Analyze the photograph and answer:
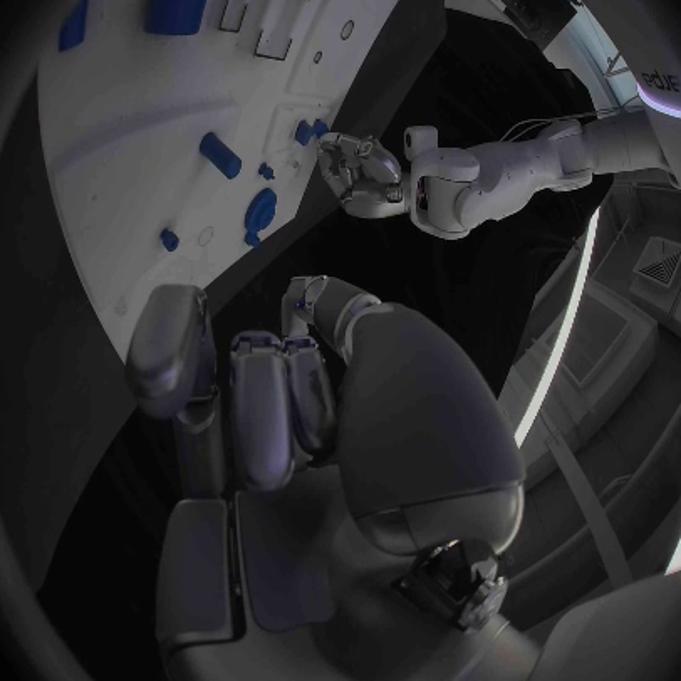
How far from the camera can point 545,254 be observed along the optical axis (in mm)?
859

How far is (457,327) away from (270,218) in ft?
2.551

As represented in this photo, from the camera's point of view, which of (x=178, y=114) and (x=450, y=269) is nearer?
(x=178, y=114)

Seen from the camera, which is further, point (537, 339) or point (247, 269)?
point (537, 339)

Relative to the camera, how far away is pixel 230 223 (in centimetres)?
26.5

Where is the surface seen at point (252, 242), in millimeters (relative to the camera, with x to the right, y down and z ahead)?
(-136, -119, 319)

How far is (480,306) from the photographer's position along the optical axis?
83.8 cm

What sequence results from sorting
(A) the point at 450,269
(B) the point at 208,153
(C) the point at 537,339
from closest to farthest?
1. (B) the point at 208,153
2. (A) the point at 450,269
3. (C) the point at 537,339

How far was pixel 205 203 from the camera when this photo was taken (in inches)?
7.13

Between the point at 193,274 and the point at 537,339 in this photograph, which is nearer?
the point at 193,274

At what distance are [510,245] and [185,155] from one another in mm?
1164

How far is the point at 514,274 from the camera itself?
862 mm

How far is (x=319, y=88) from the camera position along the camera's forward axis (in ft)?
0.684

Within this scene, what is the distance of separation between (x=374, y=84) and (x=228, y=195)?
0.334 metres

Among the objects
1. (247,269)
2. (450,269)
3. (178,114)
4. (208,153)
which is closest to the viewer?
(178,114)

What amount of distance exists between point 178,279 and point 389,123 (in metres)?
0.711

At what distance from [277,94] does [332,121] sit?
0.161 metres

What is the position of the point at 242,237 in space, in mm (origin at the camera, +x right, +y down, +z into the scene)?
(-151, -125, 313)

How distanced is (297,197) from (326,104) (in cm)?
16.7

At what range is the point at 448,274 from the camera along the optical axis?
0.788 meters

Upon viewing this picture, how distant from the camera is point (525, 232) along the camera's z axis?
0.808 metres

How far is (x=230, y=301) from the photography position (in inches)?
16.33

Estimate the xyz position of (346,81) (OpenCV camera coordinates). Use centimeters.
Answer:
(0.5, -29.6, 23.9)
